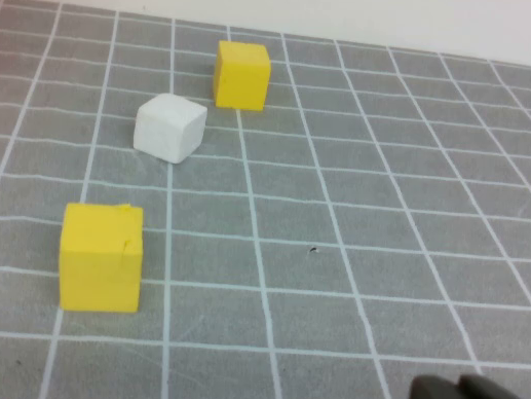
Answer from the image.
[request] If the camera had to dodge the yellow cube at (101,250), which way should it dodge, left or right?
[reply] Right.
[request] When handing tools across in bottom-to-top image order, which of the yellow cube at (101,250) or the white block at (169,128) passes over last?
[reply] The white block.
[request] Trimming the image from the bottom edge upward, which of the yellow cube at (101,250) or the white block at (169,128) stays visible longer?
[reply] The white block.
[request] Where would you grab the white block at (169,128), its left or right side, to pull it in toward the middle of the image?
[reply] Right.
